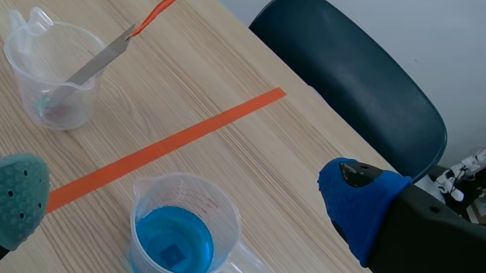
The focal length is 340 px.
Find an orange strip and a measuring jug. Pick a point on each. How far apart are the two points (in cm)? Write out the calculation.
Orange strip: at (72, 191), depth: about 34.9 cm
Measuring jug: at (45, 51), depth: about 36.5 cm
Offset in the image plane: about 15.7 cm
Depth offset = 36.5 - 34.9 = 1.6 cm
Straight-line distance = sqrt(offset in the image plane^2 + depth offset^2) = sqrt(15.7^2 + 1.6^2) = 15.8 cm
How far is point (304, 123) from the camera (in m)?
0.542
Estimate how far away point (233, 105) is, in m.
0.508
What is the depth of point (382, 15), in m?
1.230
